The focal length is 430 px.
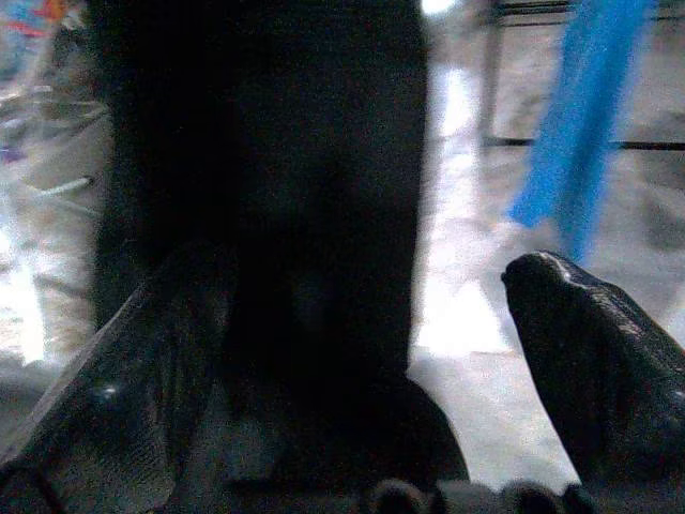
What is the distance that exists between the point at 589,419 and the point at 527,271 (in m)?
0.035

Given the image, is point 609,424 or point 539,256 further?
point 539,256

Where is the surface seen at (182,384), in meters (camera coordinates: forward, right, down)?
(0.072, -0.027, 0.022)

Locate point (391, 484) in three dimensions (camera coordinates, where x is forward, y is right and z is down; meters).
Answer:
(0.053, 0.006, 0.028)

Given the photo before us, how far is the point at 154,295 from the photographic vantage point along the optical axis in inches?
2.79

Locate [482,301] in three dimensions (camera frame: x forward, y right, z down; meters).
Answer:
(0.821, 0.264, 0.088)

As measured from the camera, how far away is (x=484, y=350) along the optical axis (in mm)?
766

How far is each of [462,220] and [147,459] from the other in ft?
3.016

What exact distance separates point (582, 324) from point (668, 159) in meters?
1.122

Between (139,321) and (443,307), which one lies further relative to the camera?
(443,307)

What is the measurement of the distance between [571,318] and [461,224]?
2.878 feet

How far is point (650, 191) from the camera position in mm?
901

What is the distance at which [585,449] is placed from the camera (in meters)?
0.067

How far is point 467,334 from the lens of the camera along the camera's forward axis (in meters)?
0.787

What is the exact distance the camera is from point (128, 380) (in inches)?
2.25

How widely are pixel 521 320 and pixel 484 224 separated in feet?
2.831

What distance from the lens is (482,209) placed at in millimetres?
937

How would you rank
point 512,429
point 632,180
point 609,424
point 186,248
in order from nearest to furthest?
point 609,424, point 186,248, point 512,429, point 632,180

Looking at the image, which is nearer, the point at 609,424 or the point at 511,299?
the point at 609,424

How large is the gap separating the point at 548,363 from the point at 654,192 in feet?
3.385

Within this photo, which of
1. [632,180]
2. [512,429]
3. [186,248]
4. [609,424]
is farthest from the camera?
[632,180]

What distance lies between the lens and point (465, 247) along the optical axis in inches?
34.98

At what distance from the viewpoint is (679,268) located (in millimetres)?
809
